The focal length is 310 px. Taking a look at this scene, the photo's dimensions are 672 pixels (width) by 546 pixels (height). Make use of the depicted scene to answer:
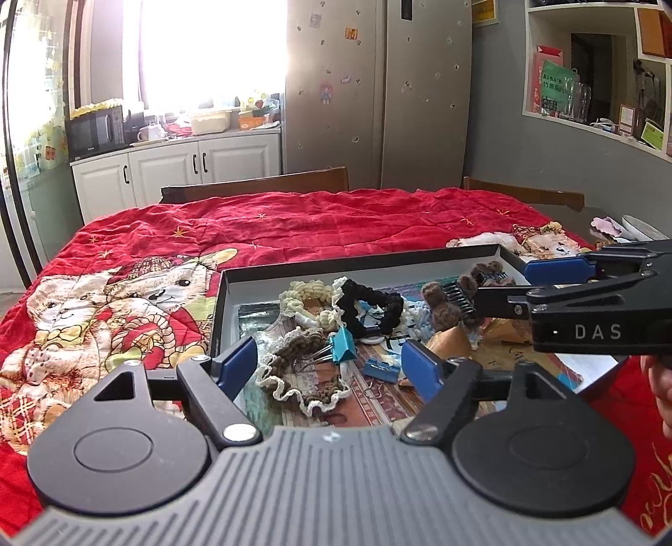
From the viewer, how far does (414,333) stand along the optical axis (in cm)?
25.2

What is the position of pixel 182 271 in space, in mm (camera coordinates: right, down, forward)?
(-179, 5, 340)

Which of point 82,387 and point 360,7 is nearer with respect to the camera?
point 82,387

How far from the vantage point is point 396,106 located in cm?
127.8

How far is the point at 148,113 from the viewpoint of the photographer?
5.240 ft

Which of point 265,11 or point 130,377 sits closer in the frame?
point 130,377

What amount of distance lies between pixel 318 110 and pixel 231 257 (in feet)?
3.561

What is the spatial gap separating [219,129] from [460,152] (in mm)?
1328

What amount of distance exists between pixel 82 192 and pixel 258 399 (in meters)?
2.045

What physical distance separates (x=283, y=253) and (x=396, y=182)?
3.917 ft

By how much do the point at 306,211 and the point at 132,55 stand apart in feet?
6.889

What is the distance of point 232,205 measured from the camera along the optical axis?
526mm

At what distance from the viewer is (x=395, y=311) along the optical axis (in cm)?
24.9

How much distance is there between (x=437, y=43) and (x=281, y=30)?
29.21 inches

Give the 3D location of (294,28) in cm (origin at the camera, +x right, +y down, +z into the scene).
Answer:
(-16.3, -99.8, 102.5)

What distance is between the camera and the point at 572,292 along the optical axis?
10.4cm

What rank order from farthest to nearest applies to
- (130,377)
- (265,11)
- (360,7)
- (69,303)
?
1. (265,11)
2. (360,7)
3. (69,303)
4. (130,377)

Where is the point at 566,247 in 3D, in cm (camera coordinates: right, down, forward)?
(40.1, -3.3, 42.8)

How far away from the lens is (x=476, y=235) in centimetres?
44.7

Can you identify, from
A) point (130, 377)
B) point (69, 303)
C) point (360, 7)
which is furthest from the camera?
point (360, 7)

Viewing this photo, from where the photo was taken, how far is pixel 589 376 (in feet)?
0.629

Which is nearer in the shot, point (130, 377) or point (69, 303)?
point (130, 377)

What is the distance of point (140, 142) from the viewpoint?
150.4 cm
